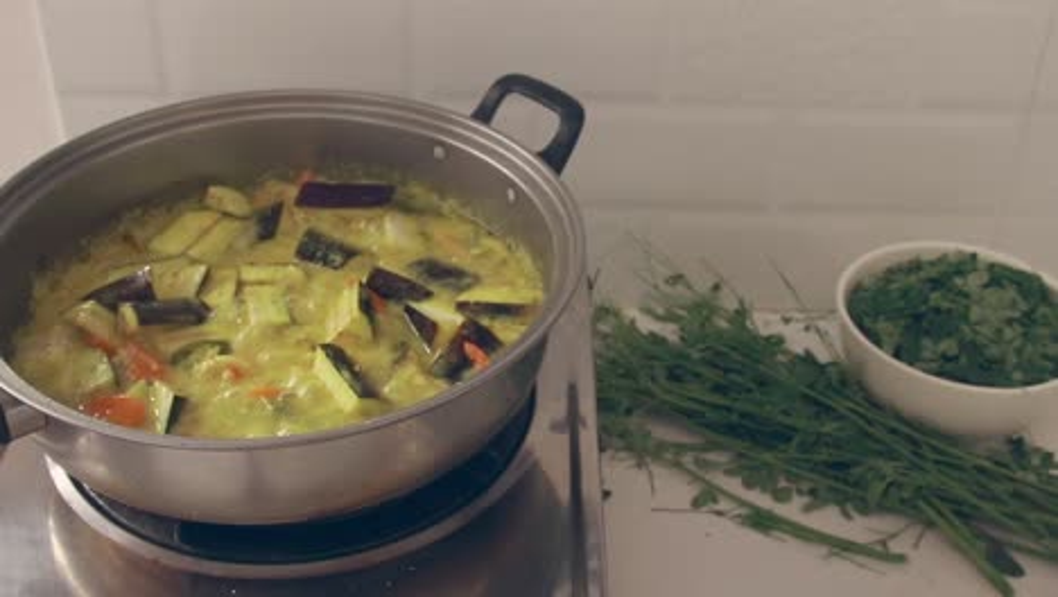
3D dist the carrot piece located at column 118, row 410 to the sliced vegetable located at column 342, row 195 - 19.4 cm
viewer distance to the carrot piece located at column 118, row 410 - 91.5 cm
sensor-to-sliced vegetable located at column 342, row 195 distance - 104.5 cm
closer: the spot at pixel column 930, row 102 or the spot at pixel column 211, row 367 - The spot at pixel column 211, row 367
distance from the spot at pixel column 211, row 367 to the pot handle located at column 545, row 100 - 21.9 cm
